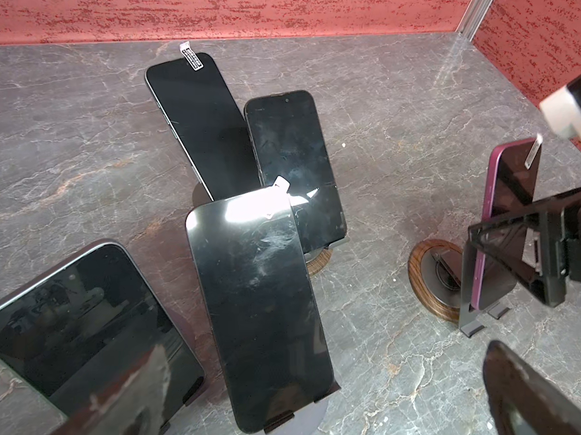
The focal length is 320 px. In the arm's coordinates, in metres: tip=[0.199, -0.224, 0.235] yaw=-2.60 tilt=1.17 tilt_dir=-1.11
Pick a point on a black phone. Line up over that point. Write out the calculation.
Black phone: at (70, 329)
Going straight down, the gripper lands at: (277, 421)
Error right in the image ≈ -0.125 m
Error up in the image ≈ 0.035 m
Image right, in the arm's axes = (cos(yaw), sin(yaw)) = (cos(-2.60), sin(-2.60)) = (-0.857, -0.516)
Image up, in the arm's axes = (-sin(yaw), cos(yaw)) = (0.516, -0.857)
Move = error right × image right + error up × image up = -0.125 × (-0.857, -0.516) + 0.035 × (0.516, -0.857) = (0.125, 0.035) m
Goal = tip + move = (0.199, -0.224) + (0.125, 0.035) = (0.324, -0.189) m
Distance to move = √(0.125² + 0.035²) = 0.130 m
Already lined up (within 0.02 m)? 0.130 ≥ 0.02, so no
